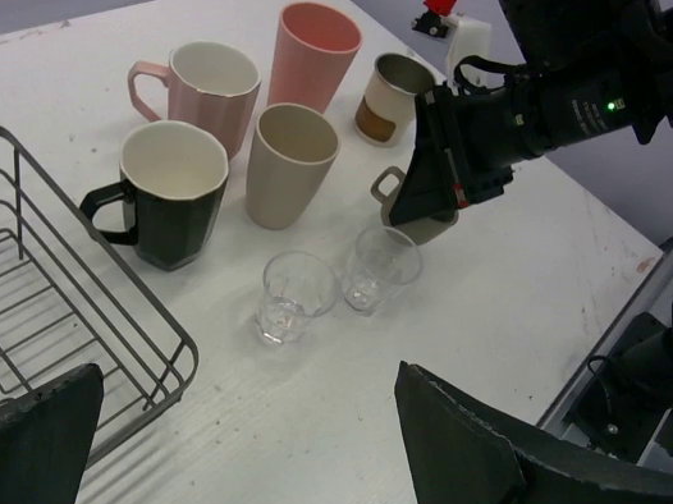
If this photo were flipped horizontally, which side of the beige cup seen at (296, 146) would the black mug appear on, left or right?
right
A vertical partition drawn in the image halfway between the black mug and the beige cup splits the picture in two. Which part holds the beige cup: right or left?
right
